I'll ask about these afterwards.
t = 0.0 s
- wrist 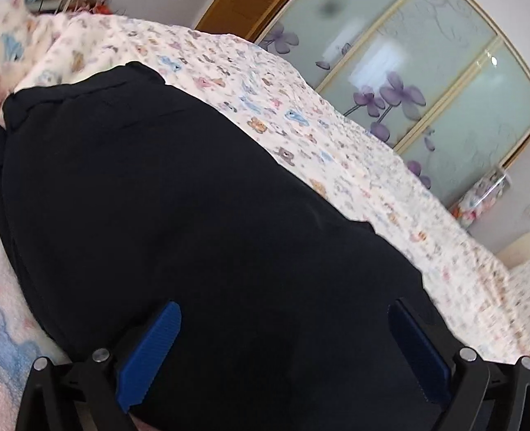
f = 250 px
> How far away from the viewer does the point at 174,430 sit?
7.4 cm.
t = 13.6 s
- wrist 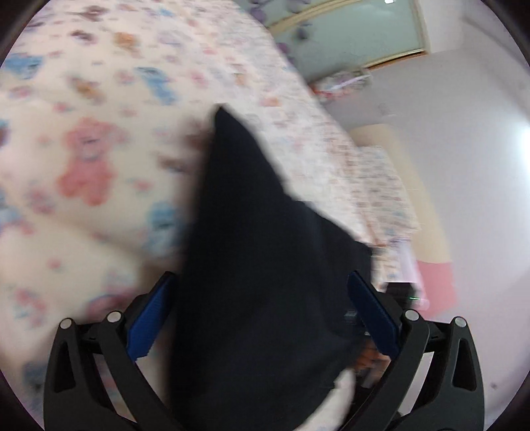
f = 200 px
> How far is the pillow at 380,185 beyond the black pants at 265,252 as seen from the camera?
Just about 96.5 cm.
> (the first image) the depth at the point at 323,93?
Approximately 195.4 cm.
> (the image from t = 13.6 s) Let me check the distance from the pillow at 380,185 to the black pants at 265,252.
Around 121.4 cm.
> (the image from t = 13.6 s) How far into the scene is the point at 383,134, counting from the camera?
Somewhere near 135.6 cm.
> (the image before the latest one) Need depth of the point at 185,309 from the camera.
Its depth is about 10.7 cm.
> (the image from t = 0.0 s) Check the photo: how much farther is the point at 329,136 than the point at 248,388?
Approximately 48.6 cm.
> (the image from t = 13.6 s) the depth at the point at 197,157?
About 15.3 cm from the camera.
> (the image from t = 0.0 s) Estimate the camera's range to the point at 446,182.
Around 188.1 cm.
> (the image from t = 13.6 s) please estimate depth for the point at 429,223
Estimated at 103.6 cm.
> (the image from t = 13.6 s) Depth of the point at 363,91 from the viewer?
Around 165.2 cm.
